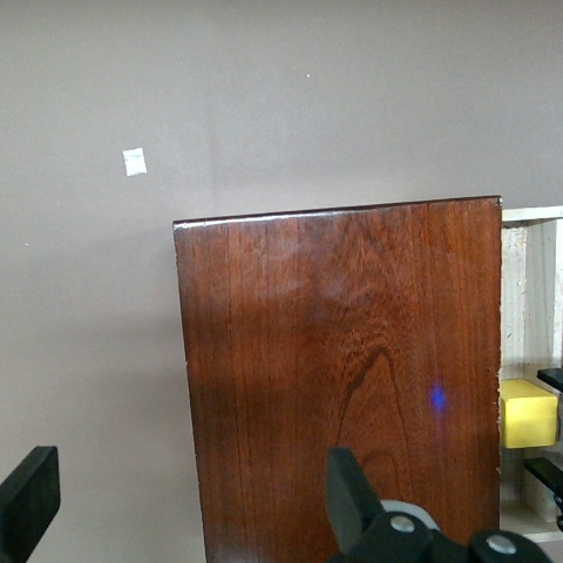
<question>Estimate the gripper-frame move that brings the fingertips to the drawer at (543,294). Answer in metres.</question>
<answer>Move the gripper 0.32 metres right, 0.03 metres up and 0.27 metres forward.</answer>
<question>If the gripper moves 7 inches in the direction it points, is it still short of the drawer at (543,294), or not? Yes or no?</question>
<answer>Yes.</answer>
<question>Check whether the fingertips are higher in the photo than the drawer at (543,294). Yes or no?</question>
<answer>No.</answer>
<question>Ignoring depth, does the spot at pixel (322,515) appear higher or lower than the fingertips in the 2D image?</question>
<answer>In the 2D image, the spot at pixel (322,515) appears lower than the fingertips.</answer>
